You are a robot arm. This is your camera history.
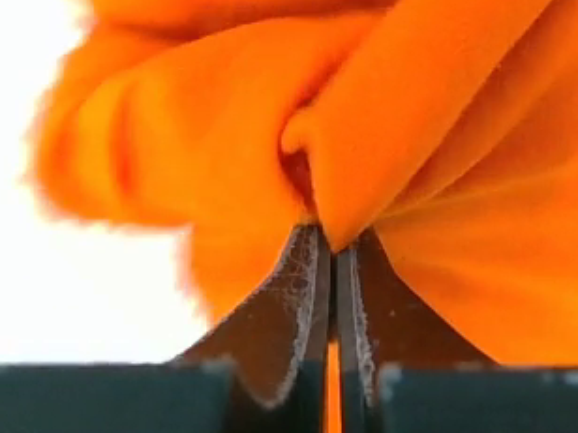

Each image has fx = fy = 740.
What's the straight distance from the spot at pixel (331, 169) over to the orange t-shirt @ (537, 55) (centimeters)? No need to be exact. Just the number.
7
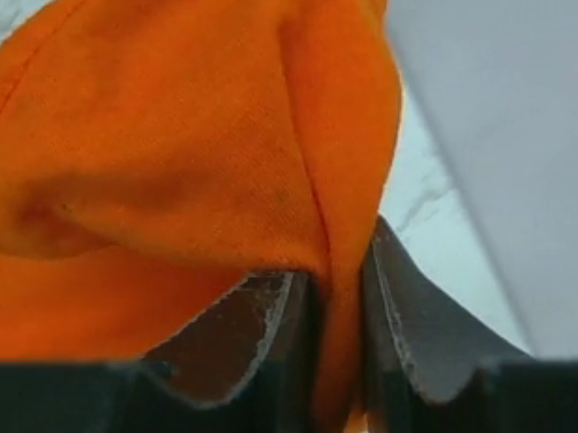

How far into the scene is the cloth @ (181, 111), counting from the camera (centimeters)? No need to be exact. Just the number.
13
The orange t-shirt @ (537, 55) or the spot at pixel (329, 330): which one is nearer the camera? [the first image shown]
spot at pixel (329, 330)
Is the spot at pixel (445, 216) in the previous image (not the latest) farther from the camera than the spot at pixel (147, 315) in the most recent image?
yes
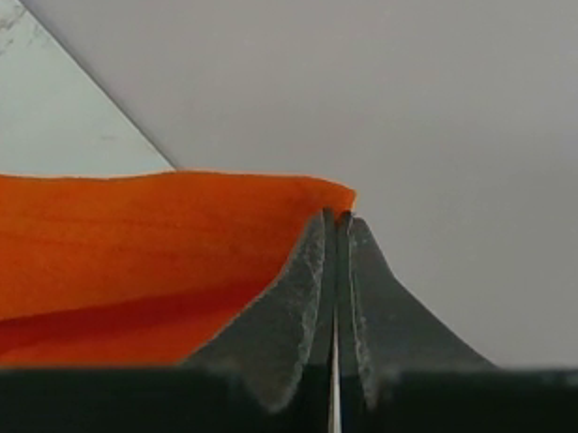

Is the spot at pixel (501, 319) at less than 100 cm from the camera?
yes
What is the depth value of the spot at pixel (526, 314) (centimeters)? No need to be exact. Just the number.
52
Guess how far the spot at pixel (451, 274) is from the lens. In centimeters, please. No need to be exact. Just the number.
53
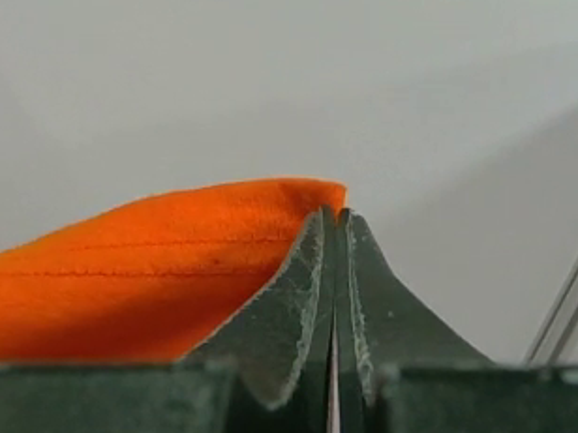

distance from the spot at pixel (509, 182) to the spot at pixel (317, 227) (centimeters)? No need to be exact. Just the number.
63
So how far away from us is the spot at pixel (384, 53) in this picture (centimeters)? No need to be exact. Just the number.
70
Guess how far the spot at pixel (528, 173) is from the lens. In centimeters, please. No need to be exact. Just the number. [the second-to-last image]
43
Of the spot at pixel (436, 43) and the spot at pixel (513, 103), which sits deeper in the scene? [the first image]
spot at pixel (513, 103)
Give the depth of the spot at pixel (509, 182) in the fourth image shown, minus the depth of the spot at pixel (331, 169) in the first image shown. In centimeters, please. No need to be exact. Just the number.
59
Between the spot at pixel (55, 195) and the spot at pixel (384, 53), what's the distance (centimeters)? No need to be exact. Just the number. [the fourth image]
36
